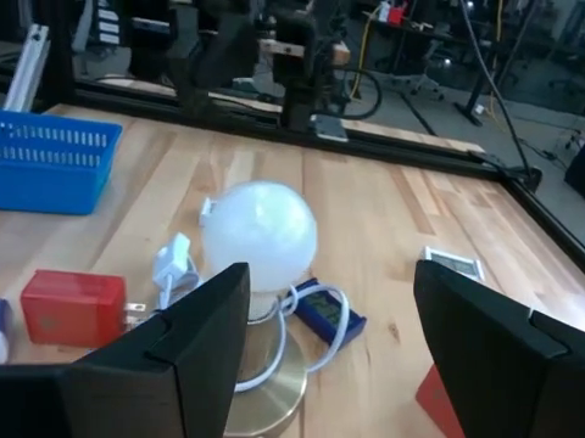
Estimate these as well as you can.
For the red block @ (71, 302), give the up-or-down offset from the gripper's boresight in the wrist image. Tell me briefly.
Around 81 millimetres down, I think.
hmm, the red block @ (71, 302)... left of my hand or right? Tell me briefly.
My answer: left.
